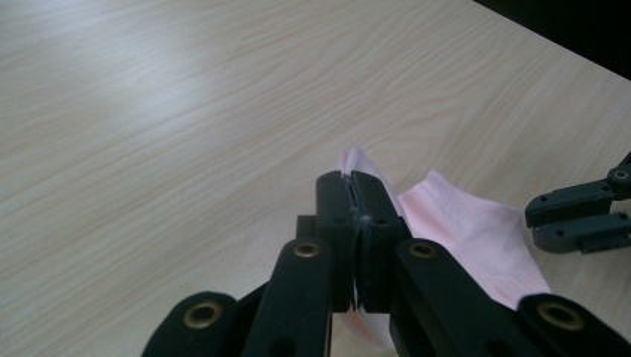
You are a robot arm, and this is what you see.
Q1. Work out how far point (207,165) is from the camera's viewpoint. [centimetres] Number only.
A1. 21.2

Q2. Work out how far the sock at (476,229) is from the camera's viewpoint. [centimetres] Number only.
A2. 19.3

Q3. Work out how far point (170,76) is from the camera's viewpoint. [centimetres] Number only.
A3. 25.5

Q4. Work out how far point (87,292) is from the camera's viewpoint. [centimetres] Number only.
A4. 16.0

